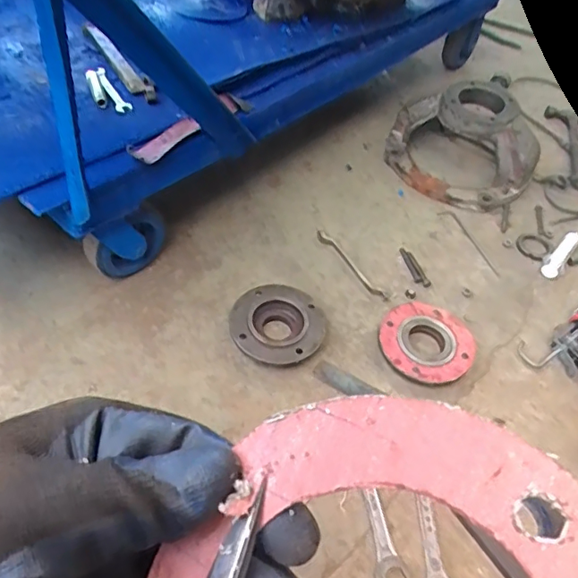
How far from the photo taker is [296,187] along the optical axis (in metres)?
1.133

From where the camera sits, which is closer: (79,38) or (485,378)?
(485,378)

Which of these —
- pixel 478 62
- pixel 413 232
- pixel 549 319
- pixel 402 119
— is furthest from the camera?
pixel 478 62

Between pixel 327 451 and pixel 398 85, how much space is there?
151.4cm

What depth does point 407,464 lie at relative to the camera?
0.519 ft

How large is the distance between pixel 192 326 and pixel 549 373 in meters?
0.602

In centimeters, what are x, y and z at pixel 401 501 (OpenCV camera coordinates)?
(15.5, 29.4, 70.6)

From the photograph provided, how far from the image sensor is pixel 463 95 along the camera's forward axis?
3.840 feet

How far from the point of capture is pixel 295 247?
1.007 metres

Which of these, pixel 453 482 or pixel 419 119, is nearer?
pixel 453 482

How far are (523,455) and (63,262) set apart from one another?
90.5 cm

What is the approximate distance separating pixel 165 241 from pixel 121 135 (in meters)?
0.227

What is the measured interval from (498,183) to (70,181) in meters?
0.878

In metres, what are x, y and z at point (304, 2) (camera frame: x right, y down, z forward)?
(0.035, -0.648, 1.154)

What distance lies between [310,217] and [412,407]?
37.14 inches

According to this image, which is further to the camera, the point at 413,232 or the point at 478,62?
the point at 478,62

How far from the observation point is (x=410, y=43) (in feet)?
4.230

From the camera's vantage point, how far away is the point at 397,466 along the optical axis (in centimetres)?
15.9

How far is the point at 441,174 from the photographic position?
1.220 metres

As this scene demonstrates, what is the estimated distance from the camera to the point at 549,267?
1010 millimetres

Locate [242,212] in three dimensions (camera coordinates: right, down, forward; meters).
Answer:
(-0.096, -0.159, 1.064)

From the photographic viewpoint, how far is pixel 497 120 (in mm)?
1109

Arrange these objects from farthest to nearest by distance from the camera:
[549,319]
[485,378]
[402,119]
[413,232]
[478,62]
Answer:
[478,62]
[402,119]
[413,232]
[549,319]
[485,378]
